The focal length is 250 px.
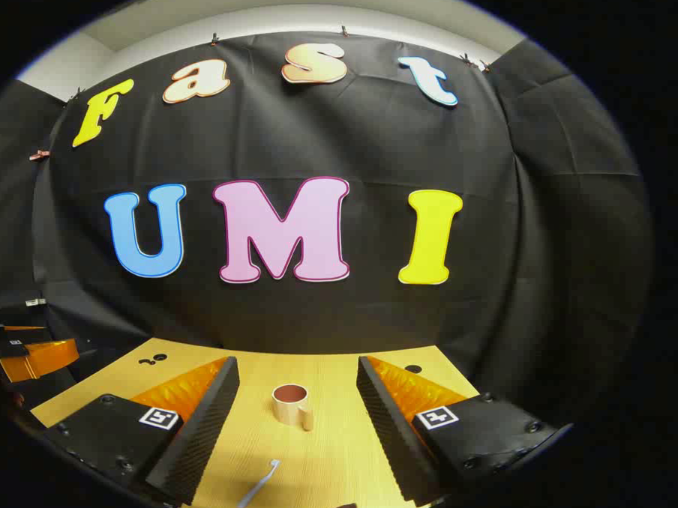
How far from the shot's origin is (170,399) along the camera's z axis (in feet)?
0.238

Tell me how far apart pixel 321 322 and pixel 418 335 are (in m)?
0.335

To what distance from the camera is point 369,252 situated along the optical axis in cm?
66.8

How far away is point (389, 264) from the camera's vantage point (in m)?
0.680

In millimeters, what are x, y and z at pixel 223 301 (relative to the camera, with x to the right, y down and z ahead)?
(-348, 169, 665)

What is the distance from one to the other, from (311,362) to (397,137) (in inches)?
32.26

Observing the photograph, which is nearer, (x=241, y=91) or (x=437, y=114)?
(x=241, y=91)

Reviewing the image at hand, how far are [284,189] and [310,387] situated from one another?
618 mm

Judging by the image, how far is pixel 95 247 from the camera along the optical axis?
0.546 meters

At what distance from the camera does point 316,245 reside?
25.50 inches

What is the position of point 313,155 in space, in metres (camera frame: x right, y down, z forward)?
(-0.061, -0.304, 0.603)

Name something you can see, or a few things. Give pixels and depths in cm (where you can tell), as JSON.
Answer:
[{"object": "cup", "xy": [291, 405], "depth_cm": 38.6}, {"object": "toothbrush", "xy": [260, 484]}]

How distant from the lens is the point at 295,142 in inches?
23.24

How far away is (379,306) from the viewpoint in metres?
0.706

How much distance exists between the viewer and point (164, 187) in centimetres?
55.2

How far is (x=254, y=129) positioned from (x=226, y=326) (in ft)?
2.306

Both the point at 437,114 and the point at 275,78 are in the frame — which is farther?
the point at 437,114
